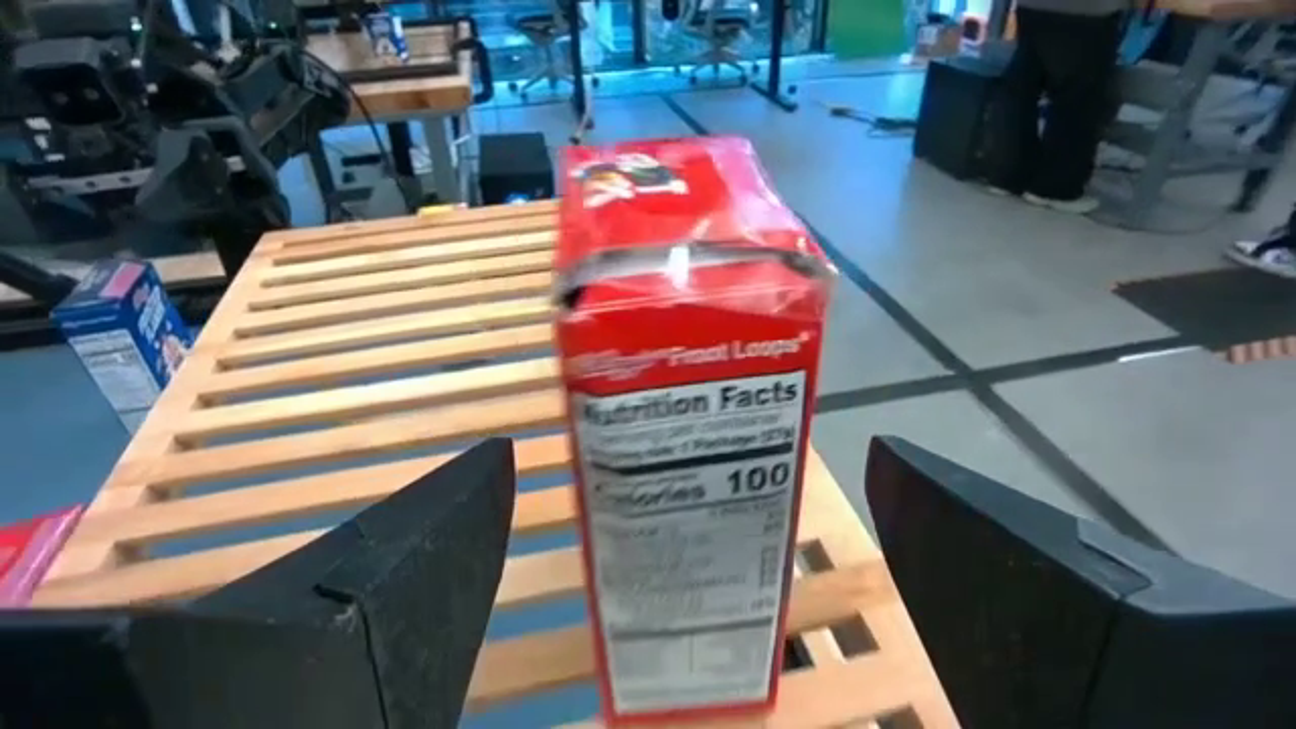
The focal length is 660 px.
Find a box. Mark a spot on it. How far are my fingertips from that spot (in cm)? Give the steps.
Where the fingertips would meet: pixel (706, 472), depth: about 10.9 cm
Box: pixel (689, 408), depth: about 9.5 cm
Forward = object depth - fingertip depth = 9.5 - 10.9 = -1.4 cm
Right of the fingertips: about -0.4 cm
Down from the fingertips: about -1.2 cm
Total distance = sqrt(forward^2 + right^2 + down^2) = sqrt((-1.4)^2 + (-0.4)^2 + (-1.2)^2) = 1.9 cm
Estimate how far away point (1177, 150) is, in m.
2.639
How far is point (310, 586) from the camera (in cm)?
6.2
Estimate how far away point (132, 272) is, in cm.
48.6
